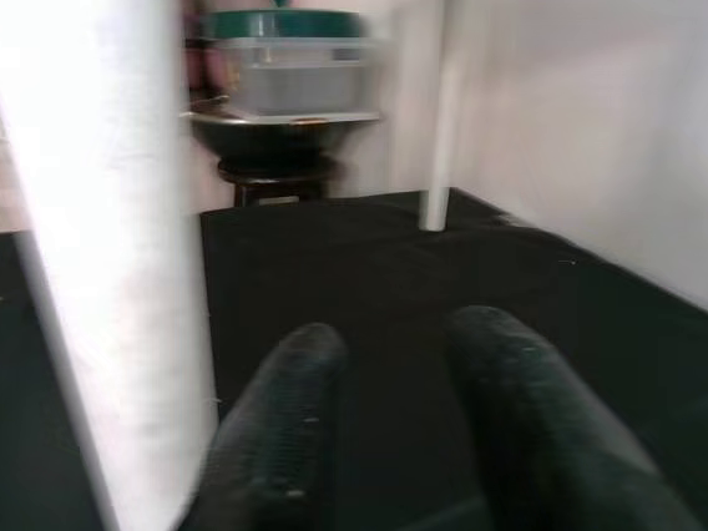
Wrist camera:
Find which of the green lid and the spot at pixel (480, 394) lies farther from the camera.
The green lid.
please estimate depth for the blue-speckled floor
Not in frame.
